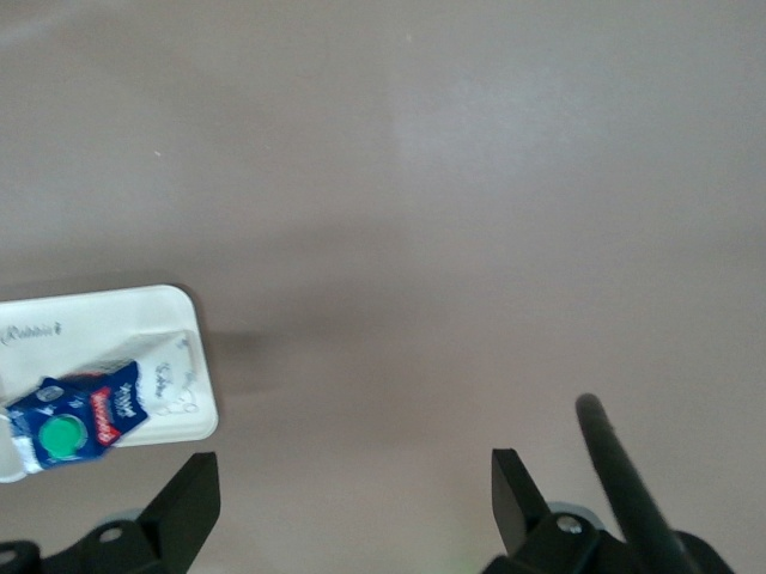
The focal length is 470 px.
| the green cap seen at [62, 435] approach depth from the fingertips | 24 centimetres |
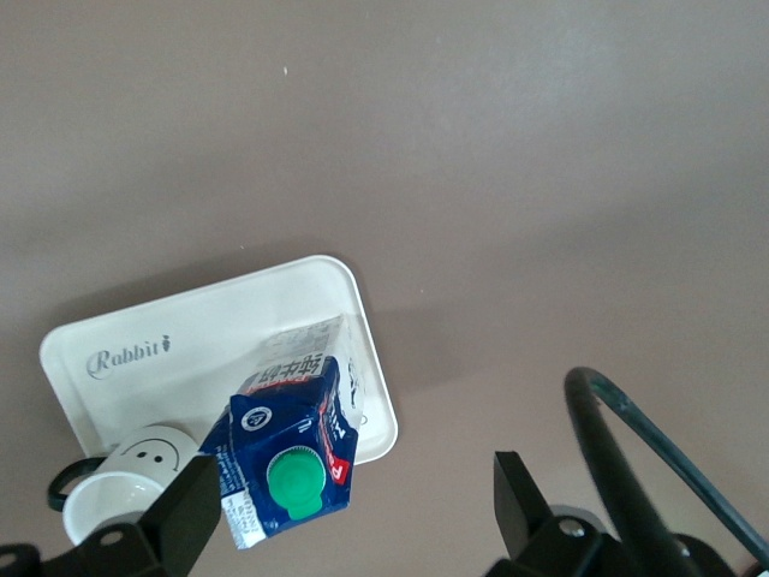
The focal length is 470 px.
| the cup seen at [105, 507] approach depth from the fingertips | 24 centimetres |
